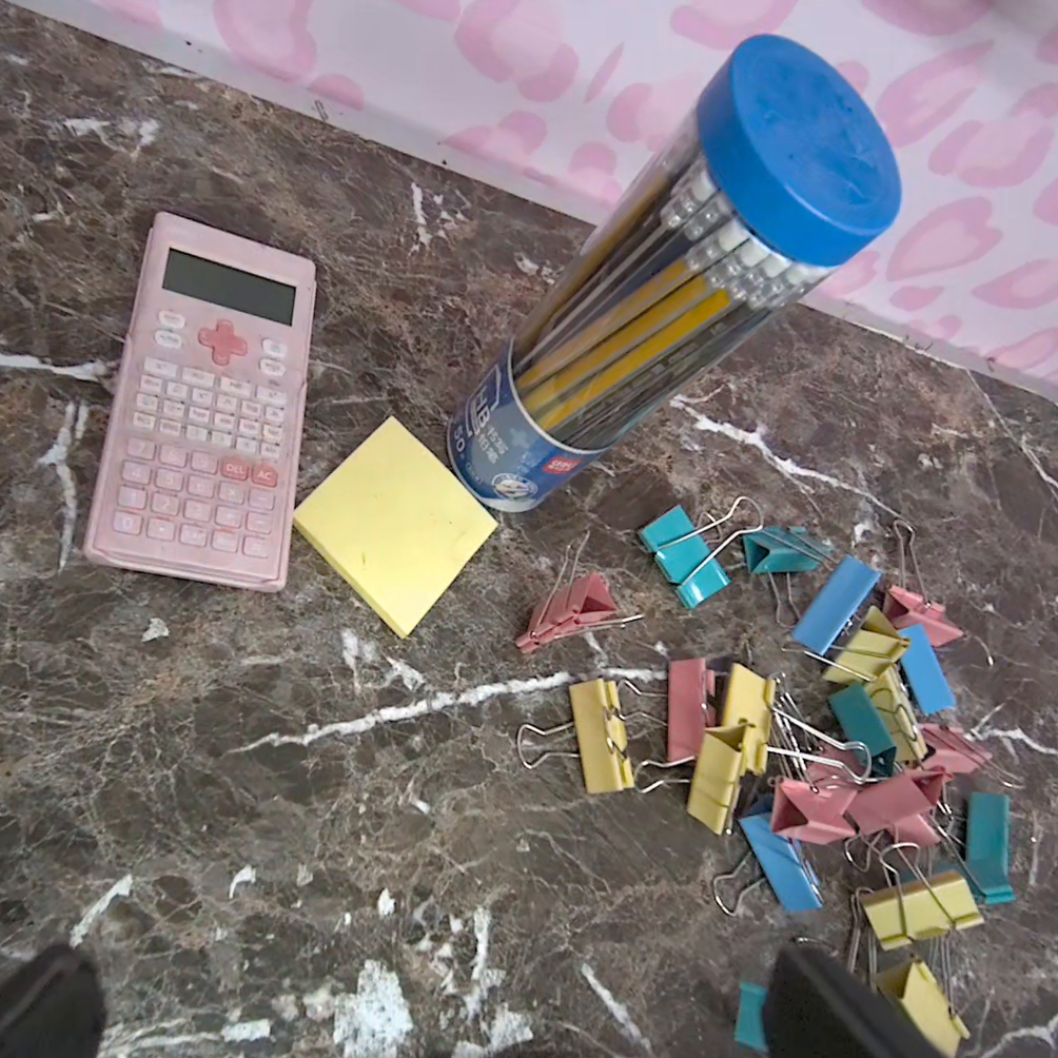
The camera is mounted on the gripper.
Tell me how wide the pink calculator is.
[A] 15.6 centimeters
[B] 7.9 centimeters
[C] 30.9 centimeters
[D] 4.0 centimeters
[B] 7.9 centimeters
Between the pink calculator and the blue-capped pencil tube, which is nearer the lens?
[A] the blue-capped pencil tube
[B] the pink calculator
[A] the blue-capped pencil tube
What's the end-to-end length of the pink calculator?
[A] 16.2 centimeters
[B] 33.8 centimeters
[A] 16.2 centimeters
